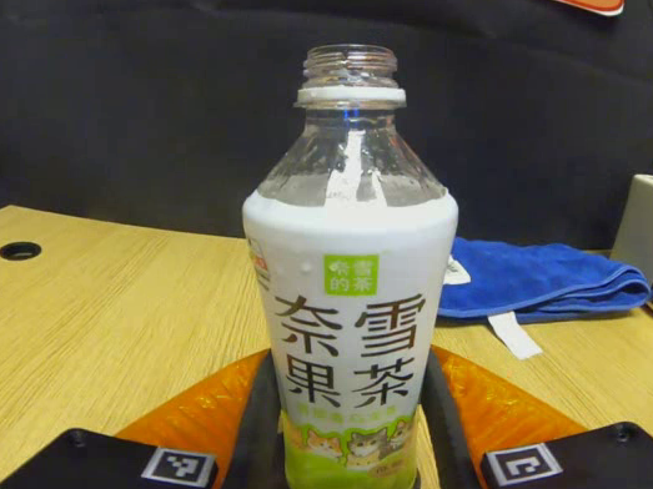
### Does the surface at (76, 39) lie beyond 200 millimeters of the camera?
Yes

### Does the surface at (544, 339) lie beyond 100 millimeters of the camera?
Yes

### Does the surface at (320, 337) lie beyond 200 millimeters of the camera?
No

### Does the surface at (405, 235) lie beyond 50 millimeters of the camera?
Yes

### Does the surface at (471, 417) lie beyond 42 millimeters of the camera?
Yes

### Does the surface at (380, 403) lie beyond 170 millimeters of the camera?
No

